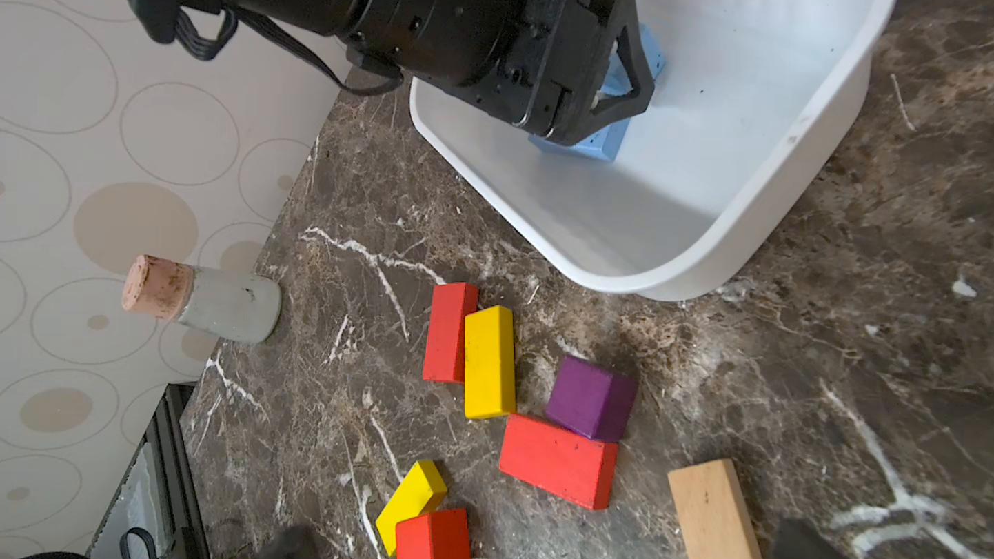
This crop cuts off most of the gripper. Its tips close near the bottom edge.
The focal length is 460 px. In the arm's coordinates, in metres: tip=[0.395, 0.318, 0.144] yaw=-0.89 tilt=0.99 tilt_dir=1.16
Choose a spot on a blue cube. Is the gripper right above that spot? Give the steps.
Blue cube: at (598, 150)
Going straight down, the gripper lands at: (714, 515)
Gap right in the picture ≈ -0.041 m
Gap up in the picture ≈ 0.175 m
Picture right, in the arm's axes = (cos(yaw), sin(yaw)) = (cos(-0.89), sin(-0.89)) = (0.629, -0.777)
Picture up, in the arm's axes = (-sin(yaw), cos(yaw)) = (0.777, 0.629)
Move = gap right · picture right + gap up · picture up = -0.041 · (0.629, -0.777) + 0.175 · (0.777, 0.629) = (0.110, 0.142) m
Target = tip + move = (0.395, 0.318) + (0.110, 0.142) = (0.505, 0.460) m
Distance to move = √(0.110² + 0.142²) = 0.180 m
Lined up (within 0.02 m)? 0.180 ≥ 0.02, so no
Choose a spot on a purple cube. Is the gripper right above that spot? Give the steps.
Purple cube: at (589, 405)
Going straight down, the gripper lands at: (714, 515)
Gap right in the picture ≈ -0.046 m
Gap up in the picture ≈ 0.041 m
Picture right, in the arm's axes = (cos(yaw), sin(yaw)) = (cos(-0.89), sin(-0.89)) = (0.629, -0.777)
Picture up, in the arm's axes = (-sin(yaw), cos(yaw)) = (0.777, 0.629)
Move = gap right · picture right + gap up · picture up = -0.046 · (0.629, -0.777) + 0.041 · (0.777, 0.629) = (0.003, 0.062) m
Target = tip + move = (0.395, 0.318) + (0.003, 0.062) = (0.398, 0.380) m
Distance to move = √(0.003² + 0.062²) = 0.062 m
Lined up (within 0.02 m)? 0.062 ≥ 0.02, so no
